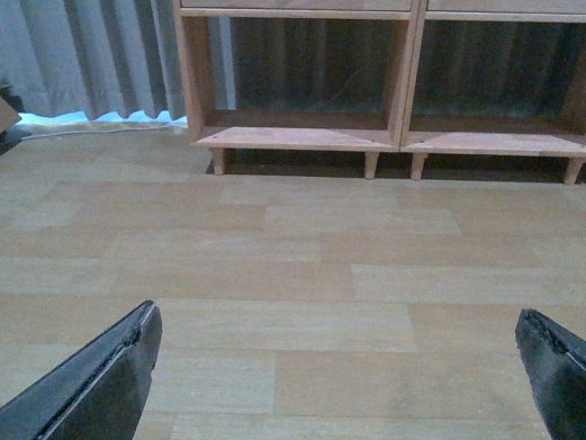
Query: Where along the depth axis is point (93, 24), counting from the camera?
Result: 62.2 inches from the camera.
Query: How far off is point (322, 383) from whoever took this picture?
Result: Around 27.9 inches.
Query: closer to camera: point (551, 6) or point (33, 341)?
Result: It's point (33, 341).
